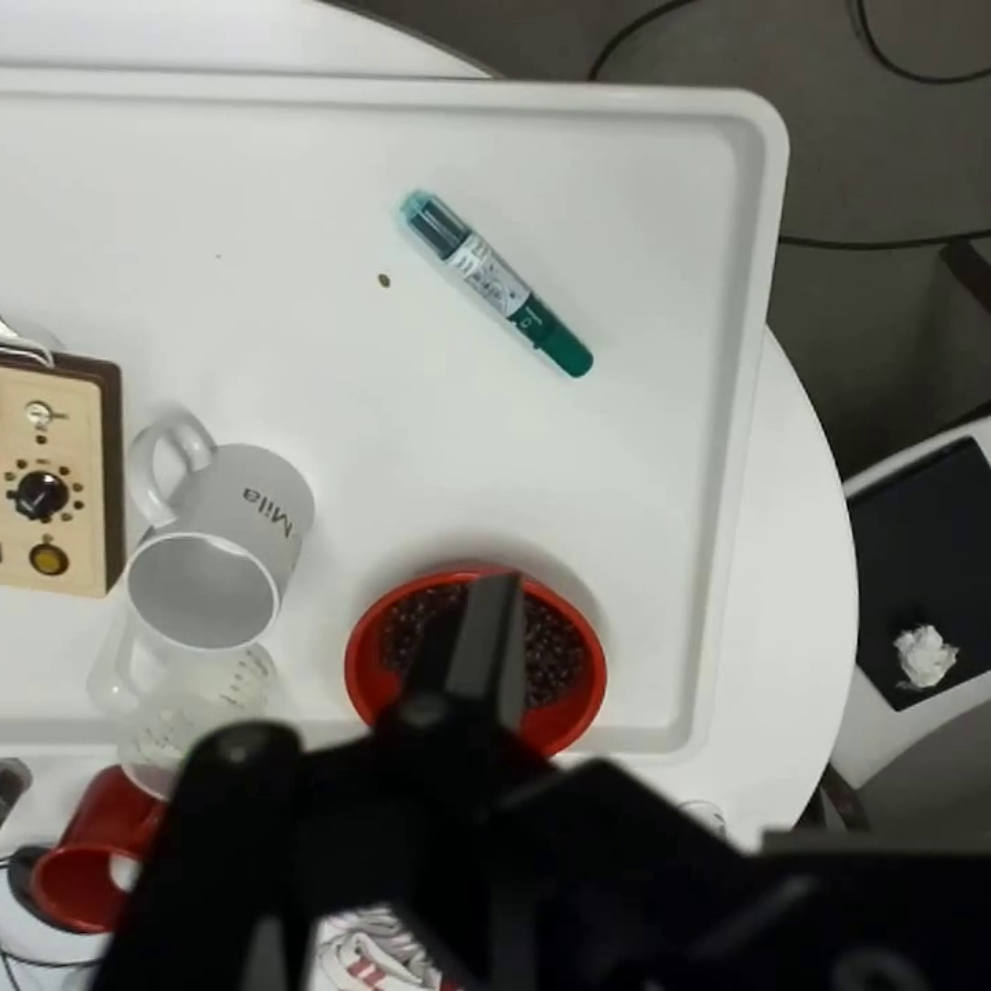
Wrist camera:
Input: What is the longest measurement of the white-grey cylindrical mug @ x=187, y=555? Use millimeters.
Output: About 118 millimeters, I think.
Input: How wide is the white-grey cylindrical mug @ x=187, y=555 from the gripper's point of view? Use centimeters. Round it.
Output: About 8 centimeters, judging by the image.
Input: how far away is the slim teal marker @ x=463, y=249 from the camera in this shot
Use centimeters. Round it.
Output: Approximately 52 centimeters.
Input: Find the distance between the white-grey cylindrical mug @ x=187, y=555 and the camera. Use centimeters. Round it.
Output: 58 centimeters.
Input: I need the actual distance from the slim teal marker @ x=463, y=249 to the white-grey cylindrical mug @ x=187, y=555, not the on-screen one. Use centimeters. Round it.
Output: Just about 24 centimeters.
